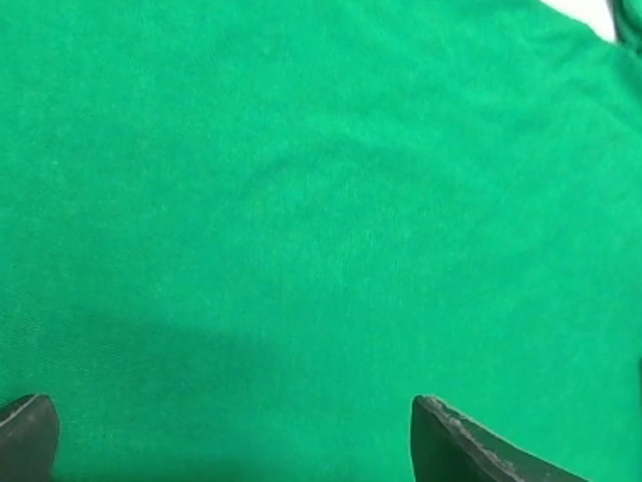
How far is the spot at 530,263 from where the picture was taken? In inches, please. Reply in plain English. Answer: In this image, the depth of the spot at 530,263 is roughly 10.5 in.
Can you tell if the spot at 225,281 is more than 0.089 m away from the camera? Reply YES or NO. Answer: YES
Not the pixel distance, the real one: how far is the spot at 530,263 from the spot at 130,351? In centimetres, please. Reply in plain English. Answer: The straight-line distance between the spot at 530,263 and the spot at 130,351 is 16.7 cm.
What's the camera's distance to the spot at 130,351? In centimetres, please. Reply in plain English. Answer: The depth of the spot at 130,351 is 16.1 cm.
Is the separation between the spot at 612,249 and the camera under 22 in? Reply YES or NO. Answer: YES
